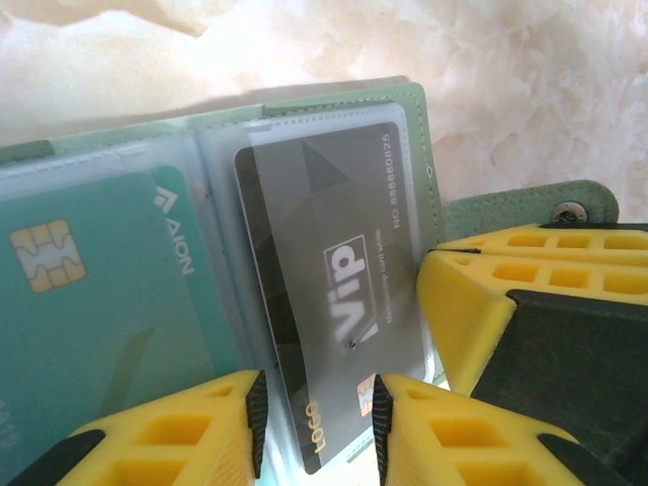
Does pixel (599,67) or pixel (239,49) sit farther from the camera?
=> pixel (599,67)
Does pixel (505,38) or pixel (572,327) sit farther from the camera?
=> pixel (505,38)
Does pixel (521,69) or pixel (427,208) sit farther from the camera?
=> pixel (521,69)
